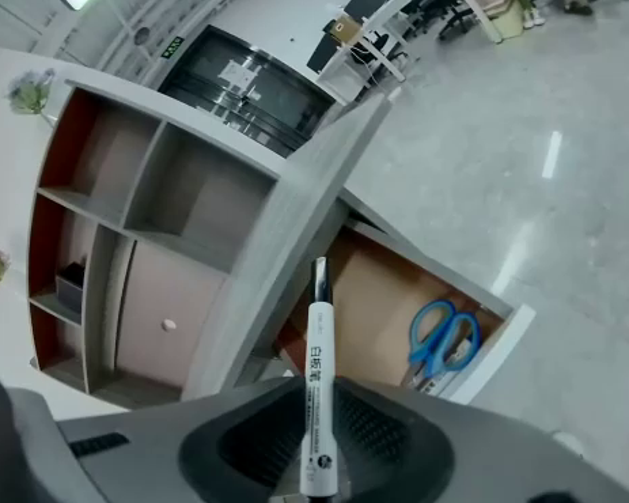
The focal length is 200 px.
The spot at pixel (x=314, y=443) vs the spot at pixel (x=185, y=167): is the first one nearer the camera? (Y/N)
Y.

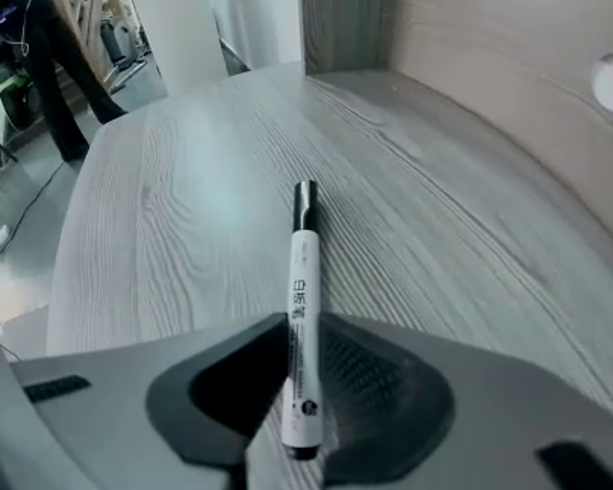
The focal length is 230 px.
The spot at pixel (x=338, y=341) vs the spot at pixel (x=183, y=44): is the first one nearer the camera? (Y/N)
Y.

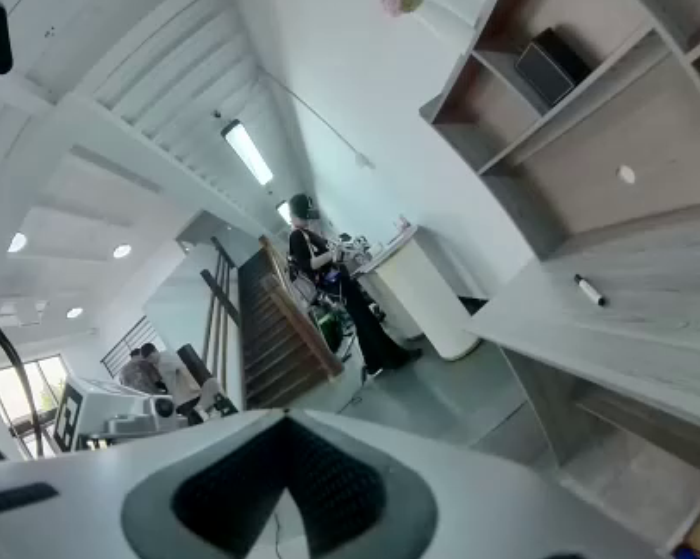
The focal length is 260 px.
The spot at pixel (x=237, y=75) vs the spot at pixel (x=266, y=135): is the first one nearer the camera? (Y/N)
Y.

